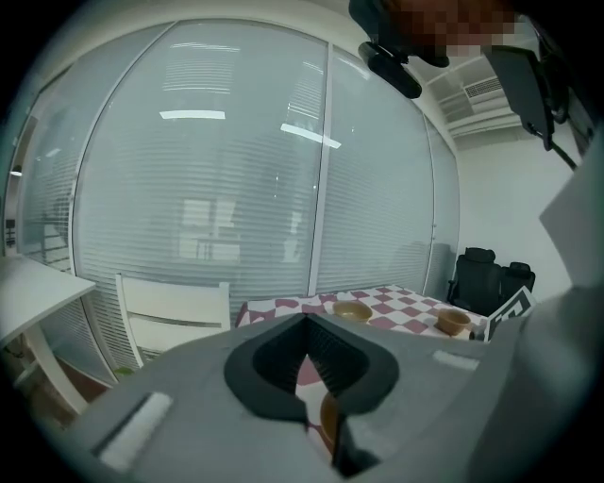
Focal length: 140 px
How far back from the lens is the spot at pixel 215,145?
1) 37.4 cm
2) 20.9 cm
1
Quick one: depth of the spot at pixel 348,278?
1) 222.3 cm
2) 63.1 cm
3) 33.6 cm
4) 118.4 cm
2
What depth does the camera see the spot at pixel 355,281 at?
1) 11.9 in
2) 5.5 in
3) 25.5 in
3
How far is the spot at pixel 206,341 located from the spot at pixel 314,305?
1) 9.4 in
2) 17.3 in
2
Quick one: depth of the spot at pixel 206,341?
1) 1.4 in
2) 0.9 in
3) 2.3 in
3
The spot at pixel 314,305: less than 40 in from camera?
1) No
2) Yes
2
